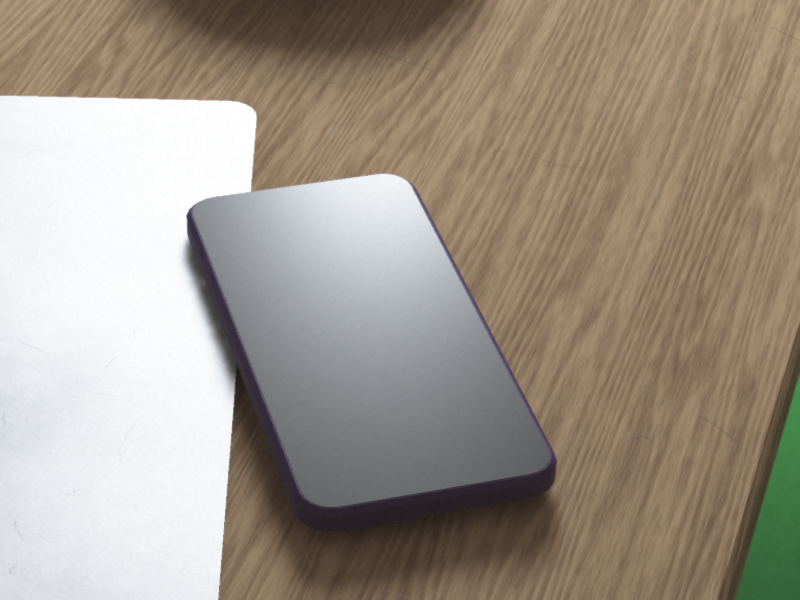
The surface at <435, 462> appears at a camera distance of 66 cm.
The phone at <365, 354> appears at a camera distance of 69 cm.
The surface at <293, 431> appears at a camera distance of 67 cm.
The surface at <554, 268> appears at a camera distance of 75 cm.
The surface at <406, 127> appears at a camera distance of 81 cm.
